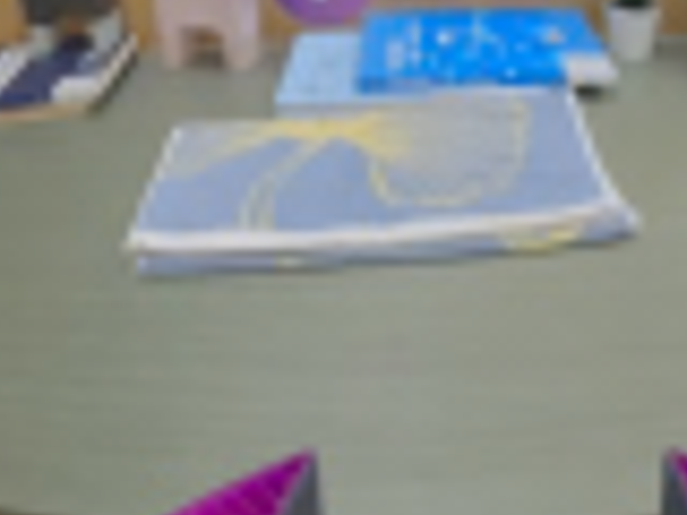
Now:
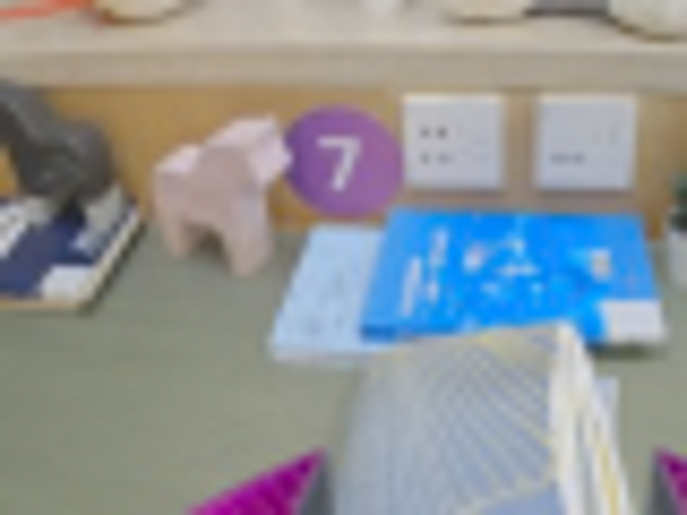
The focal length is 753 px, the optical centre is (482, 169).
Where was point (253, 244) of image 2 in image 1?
[248, 44]
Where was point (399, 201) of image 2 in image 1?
[374, 4]
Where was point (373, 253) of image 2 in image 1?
[355, 42]
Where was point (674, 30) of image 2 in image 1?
out of view
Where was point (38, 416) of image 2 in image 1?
[61, 183]
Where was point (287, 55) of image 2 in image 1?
out of view
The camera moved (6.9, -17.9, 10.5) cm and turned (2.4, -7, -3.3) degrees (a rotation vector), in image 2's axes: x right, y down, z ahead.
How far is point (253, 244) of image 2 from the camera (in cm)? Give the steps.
Same point in image 1: (248, 44)
Lens distortion: too large to triangulate
Depth ≈ 66.7 cm
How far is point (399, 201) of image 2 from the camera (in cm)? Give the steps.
Same point in image 1: (374, 4)
Lens distortion: small
Without the rotation = (374, 4) rotated by (-2.4, 7, 3.3) degrees = (476, 35)
Disparity in y = 35 − 201 = -166 px
Pixels from centre = 35 − 169 = -134 px
Depth = (focal length × move down − pixels from centre × move ahead) / disparity = (753 × (-17.9) − (-134) × 10.5) / (-166) = (-13478.7 − (-1407)) / (-166) = -12071.7 / (-166) = 72.7 cm
